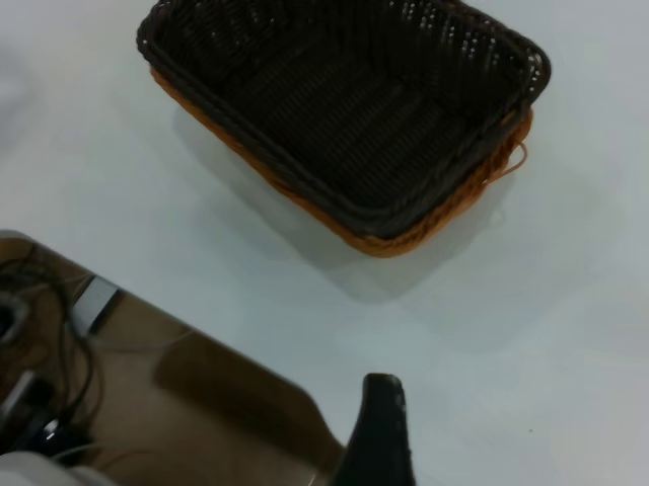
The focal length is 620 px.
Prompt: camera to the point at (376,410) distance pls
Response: In this image, the depth of the point at (376,410) is roughly 10.8 cm.

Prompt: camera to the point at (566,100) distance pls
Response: In this image, the depth of the point at (566,100) is roughly 60.6 cm.

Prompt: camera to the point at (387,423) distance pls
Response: In this image, the depth of the point at (387,423) is roughly 10.4 cm.

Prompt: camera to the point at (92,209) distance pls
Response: In this image, the depth of the point at (92,209) is roughly 60.2 cm.

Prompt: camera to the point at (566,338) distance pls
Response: In this image, the depth of the point at (566,338) is roughly 51.7 cm.

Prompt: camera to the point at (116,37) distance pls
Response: In this image, the depth of the point at (116,37) is roughly 68.3 cm.

